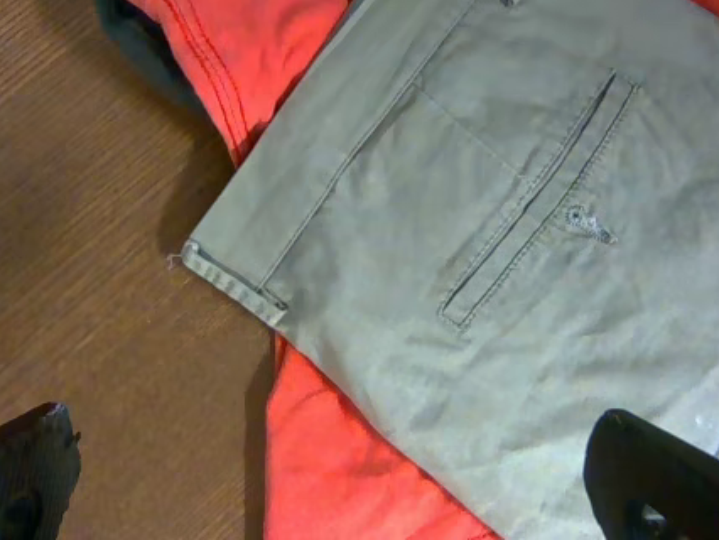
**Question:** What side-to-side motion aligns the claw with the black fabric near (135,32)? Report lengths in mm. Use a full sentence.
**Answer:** The horizontal offset in the image from the tool tip to the black fabric near (135,32) is 77 millimetres to the left.

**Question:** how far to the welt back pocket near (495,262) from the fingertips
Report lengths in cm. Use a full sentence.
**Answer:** The gap from the gripper tips to the welt back pocket near (495,262) is around 16.0 centimetres.

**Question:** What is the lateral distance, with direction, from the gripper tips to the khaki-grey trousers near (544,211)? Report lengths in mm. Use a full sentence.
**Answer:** Relative to the jaws, the side-to-side position of the khaki-grey trousers near (544,211) is 92 millimetres to the right.

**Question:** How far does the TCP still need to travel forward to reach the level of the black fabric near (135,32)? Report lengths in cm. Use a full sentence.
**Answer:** In the pointing direction, the distance still to close between the jaws and the black fabric near (135,32) is 15.4 centimetres.

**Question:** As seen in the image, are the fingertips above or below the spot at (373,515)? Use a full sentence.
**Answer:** In the image, the fingertips are above the spot at (373,515).

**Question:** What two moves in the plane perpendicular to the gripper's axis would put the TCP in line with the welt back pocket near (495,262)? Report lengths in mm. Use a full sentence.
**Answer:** In the gripper's frame, pointing the fingers straight at the welt back pocket near (495,262) calls for a shift of 70 millimetres to the right and 38 millimetres down.

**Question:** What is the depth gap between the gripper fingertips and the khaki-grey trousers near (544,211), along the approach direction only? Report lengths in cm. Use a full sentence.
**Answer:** The forward distance from the fingertips along the gripper's axis to the khaki-grey trousers near (544,211) is 14.9 centimetres.

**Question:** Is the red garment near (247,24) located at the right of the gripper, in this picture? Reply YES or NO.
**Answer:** NO.

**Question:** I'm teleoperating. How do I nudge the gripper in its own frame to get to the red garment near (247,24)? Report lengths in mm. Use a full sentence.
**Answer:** Measured from the fingertips in gripper coordinates, the red garment near (247,24) lies 34 millimetres to the left, 57 millimetres up and 156 millimetres forward.

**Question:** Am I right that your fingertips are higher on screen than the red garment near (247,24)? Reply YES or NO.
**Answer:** NO.

